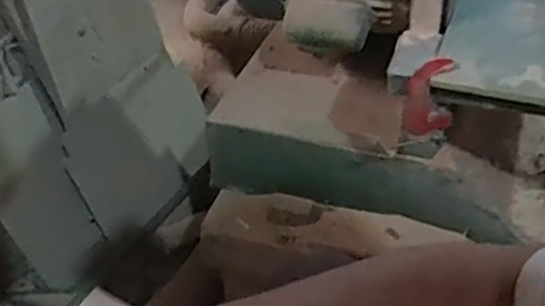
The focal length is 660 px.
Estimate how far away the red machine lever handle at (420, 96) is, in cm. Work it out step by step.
Edge pixels: (431, 59), (425, 135)
True size ≈ 6.9 cm
Apparent size = √((431 − 425)² + (135 − 59)²) = 76 px
Depth = focal length × true size / apparent size = 660 × 6.9 / 76 = 59.9 cm
